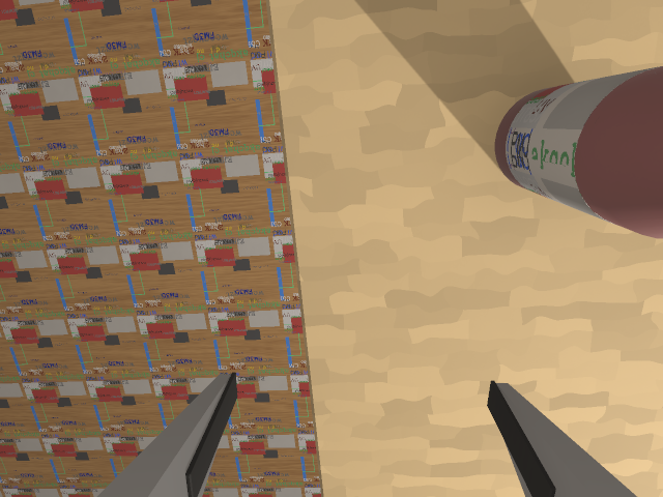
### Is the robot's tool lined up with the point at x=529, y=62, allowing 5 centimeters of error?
no

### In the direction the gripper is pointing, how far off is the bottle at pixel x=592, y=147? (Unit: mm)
Roughly 21 millimeters.

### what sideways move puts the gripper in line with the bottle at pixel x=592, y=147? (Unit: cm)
I'd say 6.2 centimeters right.

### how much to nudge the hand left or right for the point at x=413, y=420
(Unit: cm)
I'd say 3.7 centimeters right.

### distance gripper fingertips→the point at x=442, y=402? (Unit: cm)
Estimated at 14.3 centimeters.

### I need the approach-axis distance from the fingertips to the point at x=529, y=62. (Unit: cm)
10.2 centimeters along the approach axis.

